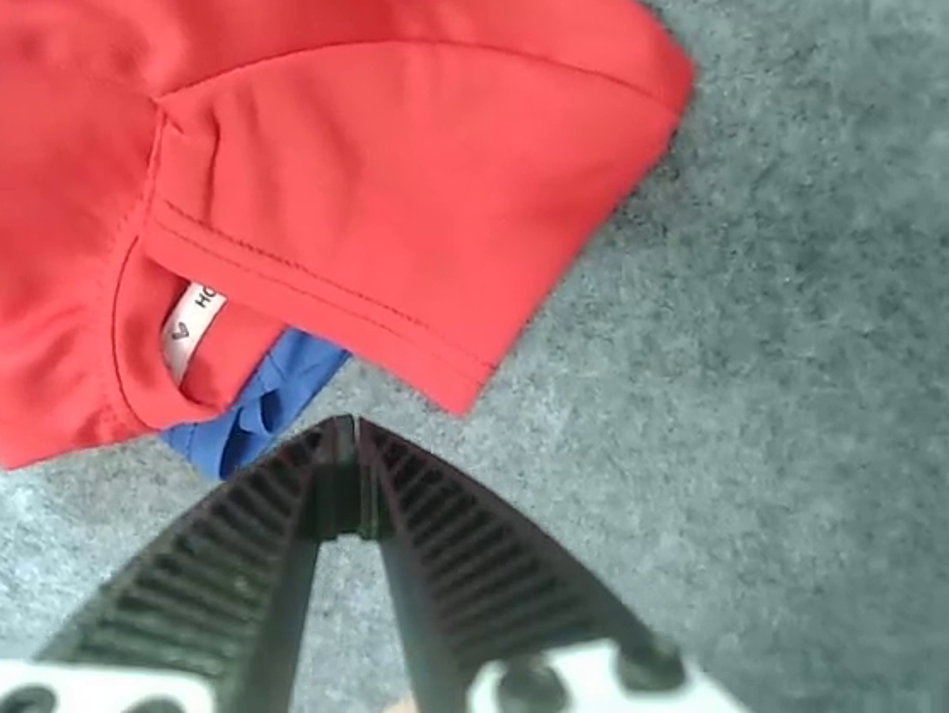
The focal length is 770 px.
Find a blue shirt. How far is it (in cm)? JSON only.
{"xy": [259, 408], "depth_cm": 22.1}
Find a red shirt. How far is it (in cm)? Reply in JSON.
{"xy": [287, 150], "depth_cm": 18.0}
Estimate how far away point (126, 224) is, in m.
0.183
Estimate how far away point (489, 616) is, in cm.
8.3
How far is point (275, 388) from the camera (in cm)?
21.8
